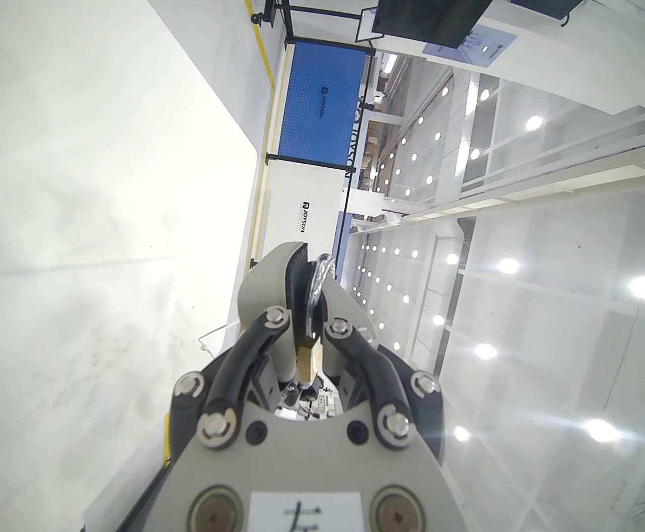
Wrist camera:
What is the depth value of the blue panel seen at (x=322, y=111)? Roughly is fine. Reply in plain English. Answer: I'd say 3.0 m.
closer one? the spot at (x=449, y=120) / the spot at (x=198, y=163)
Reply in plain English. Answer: The closer one is the spot at (x=198, y=163).
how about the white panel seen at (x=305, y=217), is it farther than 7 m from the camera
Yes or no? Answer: No
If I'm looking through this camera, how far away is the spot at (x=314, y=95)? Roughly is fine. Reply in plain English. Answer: About 2.9 m from the camera.
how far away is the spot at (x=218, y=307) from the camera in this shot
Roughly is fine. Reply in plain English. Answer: That's 0.6 m.
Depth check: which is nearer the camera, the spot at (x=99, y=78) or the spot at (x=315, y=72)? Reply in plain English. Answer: The spot at (x=99, y=78) is closer to the camera.
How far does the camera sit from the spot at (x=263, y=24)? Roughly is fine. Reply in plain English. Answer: The camera is 2.1 m from the spot at (x=263, y=24).
